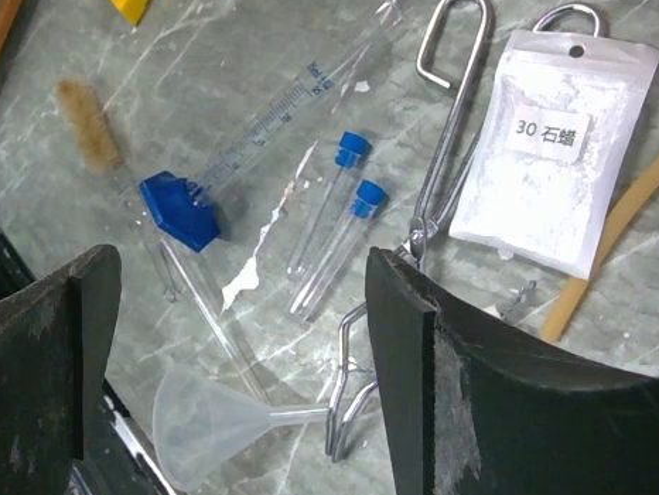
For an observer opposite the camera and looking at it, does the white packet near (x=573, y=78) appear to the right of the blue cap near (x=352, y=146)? no
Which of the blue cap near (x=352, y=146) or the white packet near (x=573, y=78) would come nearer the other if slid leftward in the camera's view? the white packet
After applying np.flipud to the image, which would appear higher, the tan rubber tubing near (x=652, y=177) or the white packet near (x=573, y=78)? the tan rubber tubing
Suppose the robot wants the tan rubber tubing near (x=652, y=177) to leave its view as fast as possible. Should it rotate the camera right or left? left
